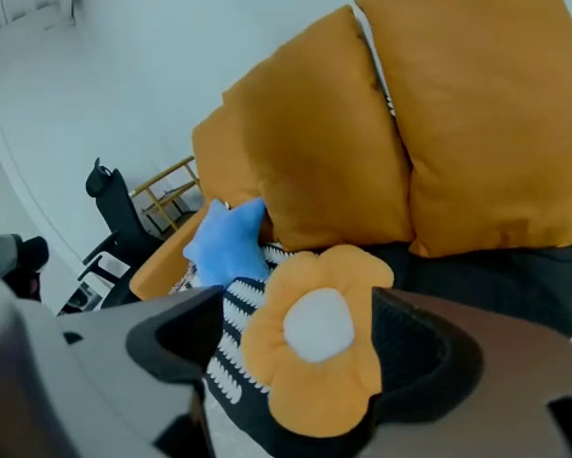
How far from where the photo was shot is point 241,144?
47.4 cm

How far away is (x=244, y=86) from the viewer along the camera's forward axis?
348mm

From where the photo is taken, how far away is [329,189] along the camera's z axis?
13.28 inches

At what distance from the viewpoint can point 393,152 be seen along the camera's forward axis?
25.9 centimetres

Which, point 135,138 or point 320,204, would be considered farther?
point 135,138

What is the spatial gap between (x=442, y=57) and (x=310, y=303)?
433 millimetres

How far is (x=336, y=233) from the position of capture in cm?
38.7

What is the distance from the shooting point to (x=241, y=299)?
18.55 inches

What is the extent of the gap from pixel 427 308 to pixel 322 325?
0.833 ft

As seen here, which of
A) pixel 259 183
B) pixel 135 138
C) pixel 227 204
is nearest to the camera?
pixel 259 183

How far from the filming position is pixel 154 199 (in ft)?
2.418

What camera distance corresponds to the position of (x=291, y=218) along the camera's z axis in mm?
432

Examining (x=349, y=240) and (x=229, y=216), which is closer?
(x=349, y=240)

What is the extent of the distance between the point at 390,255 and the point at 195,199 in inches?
51.08

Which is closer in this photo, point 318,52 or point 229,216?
point 318,52

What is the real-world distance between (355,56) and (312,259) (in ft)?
1.267

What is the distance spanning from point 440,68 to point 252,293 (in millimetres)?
581

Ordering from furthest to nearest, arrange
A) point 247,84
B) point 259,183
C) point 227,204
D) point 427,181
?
1. point 227,204
2. point 259,183
3. point 247,84
4. point 427,181

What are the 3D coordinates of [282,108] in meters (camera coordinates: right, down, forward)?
(-0.008, -0.236, 0.311)

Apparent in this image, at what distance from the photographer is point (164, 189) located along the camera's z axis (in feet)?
4.276

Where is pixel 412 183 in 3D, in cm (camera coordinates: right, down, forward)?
(21.6, -7.2, 26.4)

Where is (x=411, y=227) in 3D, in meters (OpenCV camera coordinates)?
(0.242, 0.003, 0.311)

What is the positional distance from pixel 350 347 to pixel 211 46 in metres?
0.826
